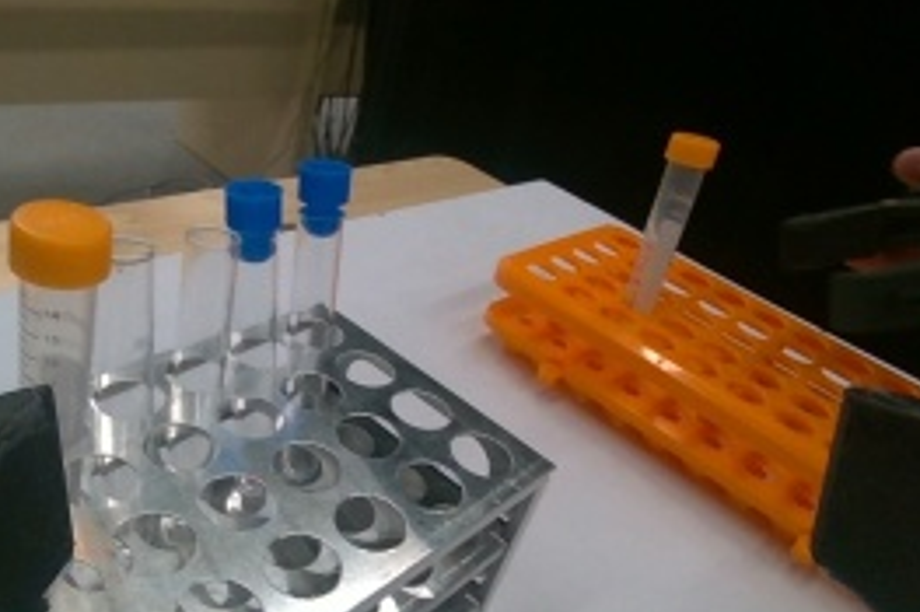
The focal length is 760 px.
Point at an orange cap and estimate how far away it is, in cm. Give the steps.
Pixel: (57, 229)
Edge pixels: (12, 244), (110, 244)
Size in pixels = 110 − 12 = 98 px
Real size ≈ 1.9 cm
Depth = focal length × real size ÷ size in pixels = 760 × 1.9 ÷ 98 = 14.7 cm
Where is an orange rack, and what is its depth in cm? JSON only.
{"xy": [711, 372], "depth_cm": 34.5}
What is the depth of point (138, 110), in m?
2.350
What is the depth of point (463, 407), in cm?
23.5
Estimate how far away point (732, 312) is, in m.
0.394
